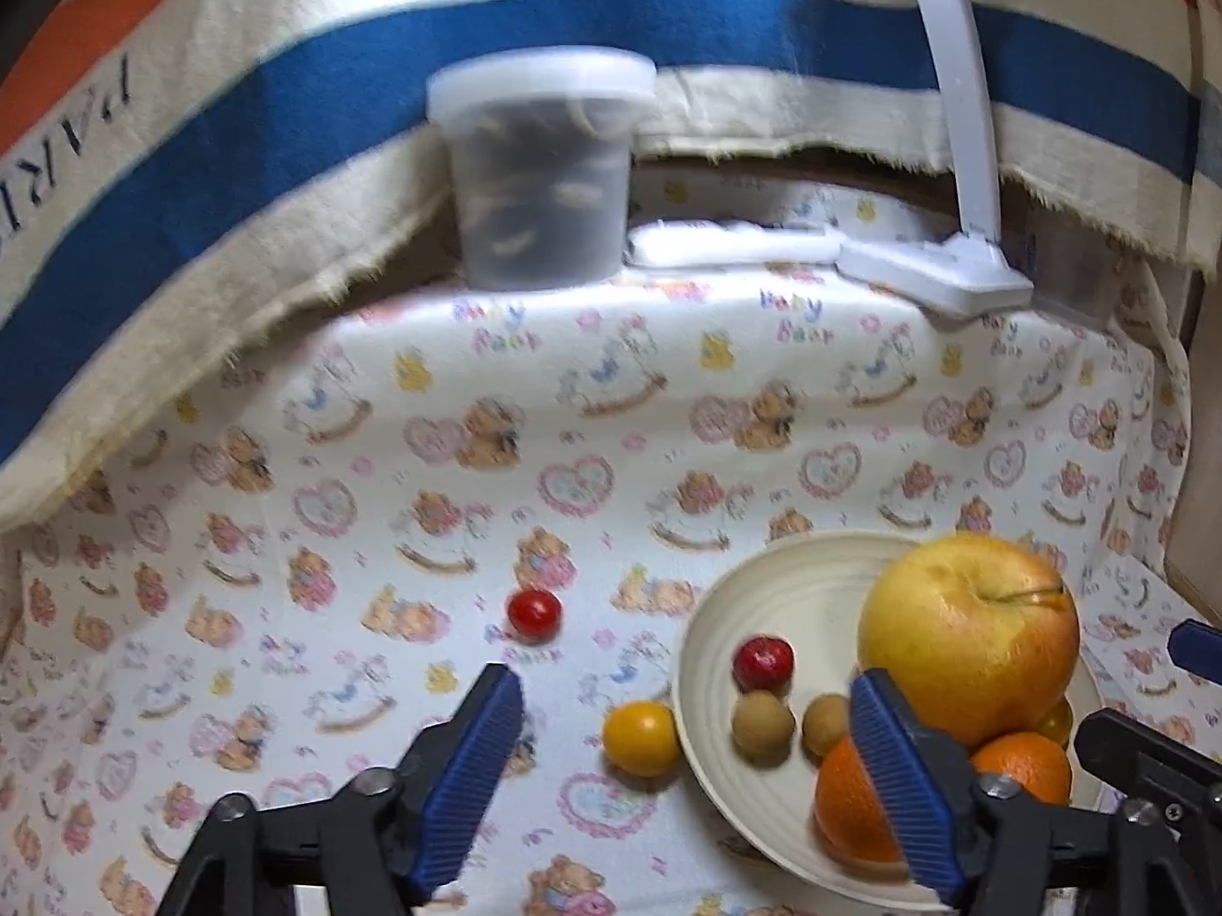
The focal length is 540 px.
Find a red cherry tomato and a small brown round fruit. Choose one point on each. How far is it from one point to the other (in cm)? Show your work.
Red cherry tomato: at (534, 611), depth ≈ 24.1 cm
Small brown round fruit: at (824, 722), depth ≈ 18.6 cm
Difference across the image ≈ 12.4 cm
Depth difference = 24.1 − 18.6 = 5.5 cm
Distance = √(difference across the image² + depth difference²) = √(12.4² + 5.5²) = 13.6 cm
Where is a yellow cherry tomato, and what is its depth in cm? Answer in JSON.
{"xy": [637, 735], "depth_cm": 18.3}
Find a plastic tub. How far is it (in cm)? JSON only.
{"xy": [539, 128], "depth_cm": 16.7}
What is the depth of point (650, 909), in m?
0.15
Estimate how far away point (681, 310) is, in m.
0.22
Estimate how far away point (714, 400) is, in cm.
24.6
